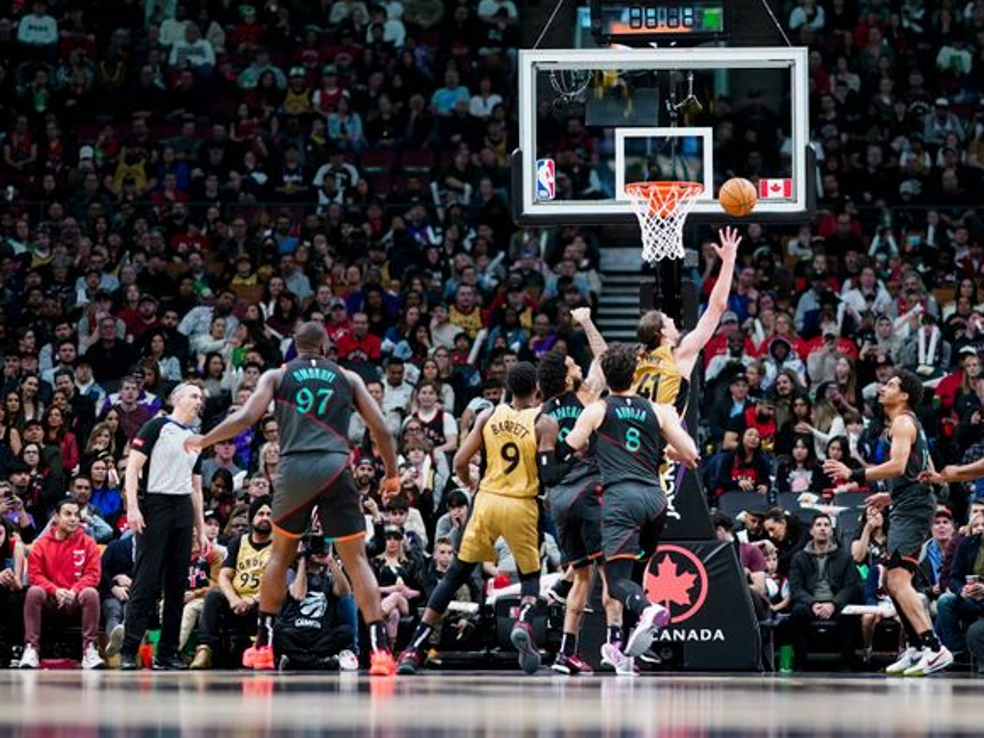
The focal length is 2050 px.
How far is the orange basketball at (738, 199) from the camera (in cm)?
1530.5
